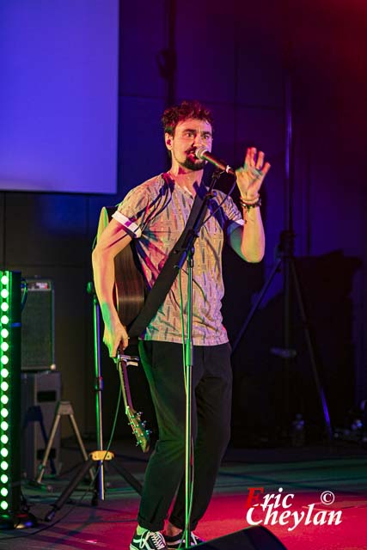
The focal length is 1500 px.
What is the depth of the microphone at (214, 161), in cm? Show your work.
Edge pixels: (195, 151), (234, 171)
Real span across the line of sight ~ 14.7 cm
Span in pixels = sqrt((234 - 195)**2 + (171 - 151)**2) = 44 px
Distance = focal length * real span / span in pixels = 1500 * 14.7 / 44 = 501.1 cm
